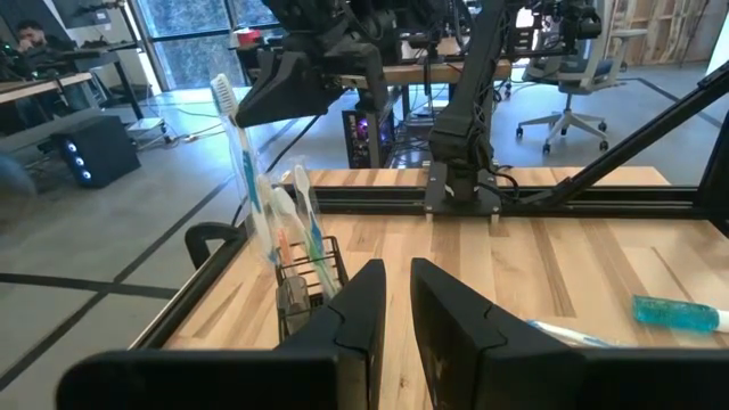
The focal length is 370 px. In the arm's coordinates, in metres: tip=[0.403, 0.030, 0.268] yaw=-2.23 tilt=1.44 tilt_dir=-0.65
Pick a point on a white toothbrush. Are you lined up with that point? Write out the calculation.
White toothbrush: pixel (223, 96)
Spot straight below the gripper: below the picture
Offset right in the picture: about -0.123 m
Offset up in the picture: about 0.214 m
Picture right, in the arm's axes = (cos(yaw), sin(yaw)) = (cos(-2.23), sin(-2.23)) = (-0.612, -0.790)
Picture up, in the arm's axes = (-sin(yaw), cos(yaw)) = (0.790, -0.612)
Move = offset right * picture right + offset up * picture up = -0.123 * (-0.612, -0.790) + 0.214 * (0.790, -0.612) = (0.244, -0.034) m
New position = tip + move = (0.403, 0.030) + (0.244, -0.034) = (0.647, -0.004) m
Length of the move = sqrt(0.244^2 + (-0.034)^2) = 0.246 m
Lined up (within 0.02 m)? 0.246 >= 0.02, so no
